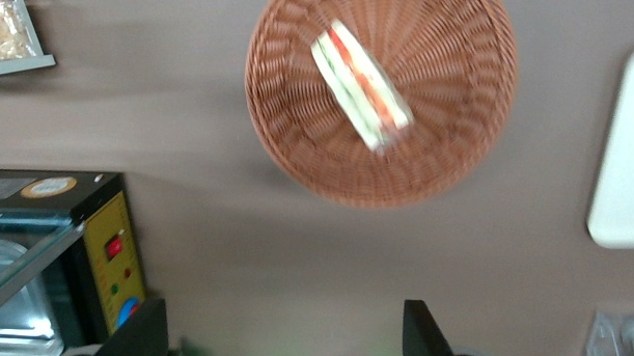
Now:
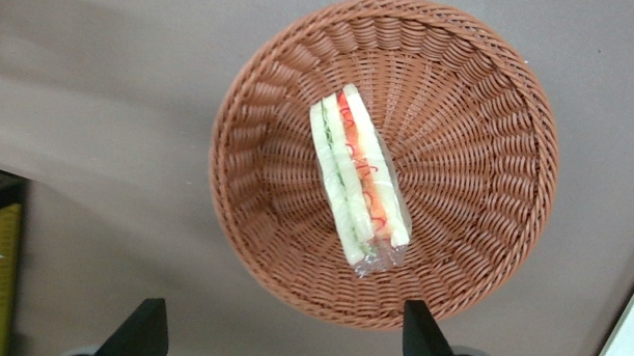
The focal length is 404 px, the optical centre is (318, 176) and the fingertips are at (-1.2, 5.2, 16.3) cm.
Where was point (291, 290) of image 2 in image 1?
[338, 193]
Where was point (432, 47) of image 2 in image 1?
out of view
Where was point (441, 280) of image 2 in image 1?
[452, 153]
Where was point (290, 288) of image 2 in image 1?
[337, 192]
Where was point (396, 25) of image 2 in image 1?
out of view
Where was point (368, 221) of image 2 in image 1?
[375, 114]
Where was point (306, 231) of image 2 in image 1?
[338, 146]
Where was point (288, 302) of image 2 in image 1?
[339, 203]
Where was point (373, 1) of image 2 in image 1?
out of view
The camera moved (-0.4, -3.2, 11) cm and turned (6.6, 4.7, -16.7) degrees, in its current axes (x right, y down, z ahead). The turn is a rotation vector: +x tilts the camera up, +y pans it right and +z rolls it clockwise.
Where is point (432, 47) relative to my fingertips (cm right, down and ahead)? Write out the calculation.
Match in image 1: out of view, so can't triangulate
Depth by eye ≈ 33.4 cm
Right of the camera ≈ 9.5 cm
Down from the camera ≈ -10.8 cm
Offset = (right, down, depth) - fingertips = (9.5, -10.8, 33.4) - (-1.2, 5.2, 16.3) = (10.7, -16.0, 17.1) cm
Between the fingers? no
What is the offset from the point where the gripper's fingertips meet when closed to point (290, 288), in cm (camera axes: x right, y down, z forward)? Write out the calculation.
Match in image 1: (337, 192)
Lens distortion: small
With the camera's turn undone = (337, 192) rotated by (-6.6, -4.7, 16.7) degrees = (292, 238)
Disparity in y = 238 - 288 = -50 px
Pixels from centre = 238 - 176 = 62 px
Depth = (focal length × move down - pixels from centre × move ahead) / disparity = (404 × (-3.2) - 62 × 11) / (-50) = (-1292.8 - 682) / (-50) = -1974.8 / (-50) = 39.5 cm
Right of the camera = (x - centre x) × depth / focal length = (290 - 318) × 39.5 / 404 = -2.7 cm
Down from the camera = (y - centre y) × depth / focal length = (288 - 176) × 39.5 / 404 = 11.0 cm
Offset = (right, down, depth) - fingertips = (-2.7, 11.0, 39.5) - (-1.2, 5.2, 16.3) = (-1.5, 5.8, 23.2) cm
Between the fingers? no
